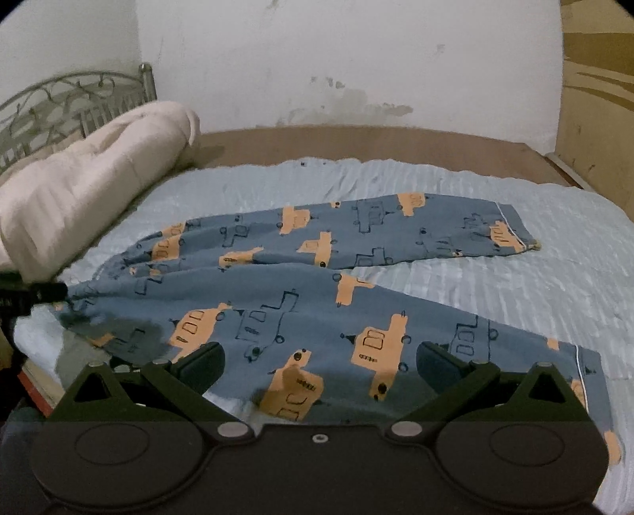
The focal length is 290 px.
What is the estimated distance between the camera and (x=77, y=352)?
241 millimetres

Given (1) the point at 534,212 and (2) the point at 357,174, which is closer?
(1) the point at 534,212

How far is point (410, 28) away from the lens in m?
0.937

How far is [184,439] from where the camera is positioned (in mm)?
48

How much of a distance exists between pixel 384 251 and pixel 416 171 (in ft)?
0.945

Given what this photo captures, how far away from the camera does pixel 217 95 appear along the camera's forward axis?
140.8 centimetres

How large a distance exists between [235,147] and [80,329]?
3.521 ft

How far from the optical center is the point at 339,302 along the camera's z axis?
0.286 metres

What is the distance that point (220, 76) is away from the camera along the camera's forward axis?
1326mm

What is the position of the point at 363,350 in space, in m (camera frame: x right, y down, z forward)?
(0.037, 0.065, 0.242)

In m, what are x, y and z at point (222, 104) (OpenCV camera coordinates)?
(-0.559, -0.961, 1.440)

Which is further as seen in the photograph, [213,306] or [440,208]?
[440,208]

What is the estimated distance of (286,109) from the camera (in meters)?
1.374

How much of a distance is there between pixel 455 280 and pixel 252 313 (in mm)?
225

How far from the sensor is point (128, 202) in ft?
2.015

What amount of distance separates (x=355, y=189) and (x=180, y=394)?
511mm

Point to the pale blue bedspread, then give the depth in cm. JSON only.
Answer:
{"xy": [515, 277], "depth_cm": 30.8}
